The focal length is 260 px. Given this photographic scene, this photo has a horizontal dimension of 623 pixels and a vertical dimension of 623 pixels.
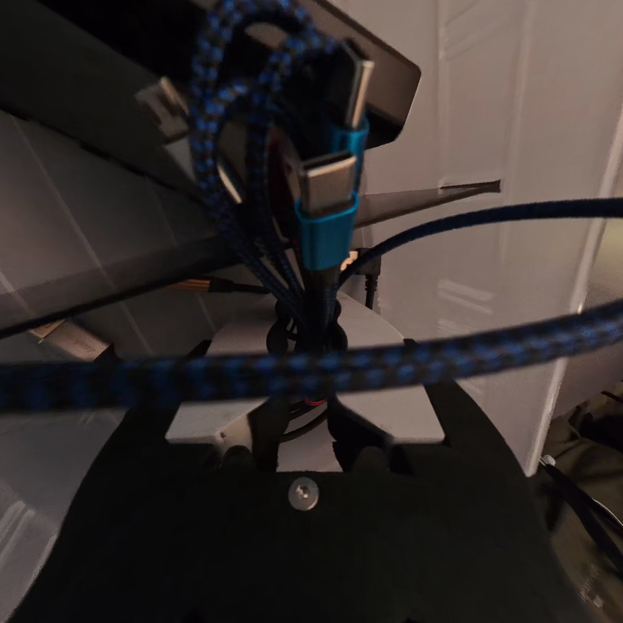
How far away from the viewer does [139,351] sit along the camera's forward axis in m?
0.142

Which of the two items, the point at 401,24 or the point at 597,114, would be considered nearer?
the point at 597,114

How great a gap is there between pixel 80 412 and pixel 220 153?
15.9 cm

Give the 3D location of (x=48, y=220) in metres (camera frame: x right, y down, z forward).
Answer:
(-0.111, -0.039, 0.111)

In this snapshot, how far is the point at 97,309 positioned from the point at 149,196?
61 mm

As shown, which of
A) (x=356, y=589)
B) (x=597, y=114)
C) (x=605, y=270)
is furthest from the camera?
(x=605, y=270)

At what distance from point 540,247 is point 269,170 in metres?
0.091

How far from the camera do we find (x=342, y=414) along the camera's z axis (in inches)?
2.75

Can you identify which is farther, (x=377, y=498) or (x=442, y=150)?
(x=442, y=150)

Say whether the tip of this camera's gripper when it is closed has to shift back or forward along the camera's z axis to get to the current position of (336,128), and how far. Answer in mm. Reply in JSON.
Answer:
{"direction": "back", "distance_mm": 93}

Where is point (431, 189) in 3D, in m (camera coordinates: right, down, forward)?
(0.050, -0.051, 0.110)

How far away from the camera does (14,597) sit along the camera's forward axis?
0.290 ft

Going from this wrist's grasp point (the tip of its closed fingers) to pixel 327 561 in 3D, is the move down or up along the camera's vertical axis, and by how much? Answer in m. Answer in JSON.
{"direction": "down", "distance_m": 0.049}

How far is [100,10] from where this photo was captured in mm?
62

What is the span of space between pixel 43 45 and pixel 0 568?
15.5cm

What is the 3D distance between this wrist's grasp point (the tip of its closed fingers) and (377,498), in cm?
10.5

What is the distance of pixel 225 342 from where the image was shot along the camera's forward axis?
0.305 ft

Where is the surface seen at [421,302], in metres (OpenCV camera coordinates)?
(0.062, -0.005, 0.148)

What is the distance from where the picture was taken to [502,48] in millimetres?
78

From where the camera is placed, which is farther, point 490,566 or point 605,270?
point 605,270

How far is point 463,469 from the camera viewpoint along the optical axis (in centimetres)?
5.7

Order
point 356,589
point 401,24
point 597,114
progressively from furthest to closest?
point 401,24 > point 597,114 > point 356,589

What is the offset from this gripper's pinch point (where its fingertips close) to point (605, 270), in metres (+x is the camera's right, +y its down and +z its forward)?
(0.305, -0.033, 0.126)

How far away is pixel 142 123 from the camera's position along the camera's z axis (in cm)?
7.1

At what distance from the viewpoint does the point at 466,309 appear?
4.84 inches

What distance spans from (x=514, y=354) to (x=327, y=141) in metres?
0.052

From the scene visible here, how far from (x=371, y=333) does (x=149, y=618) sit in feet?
0.272
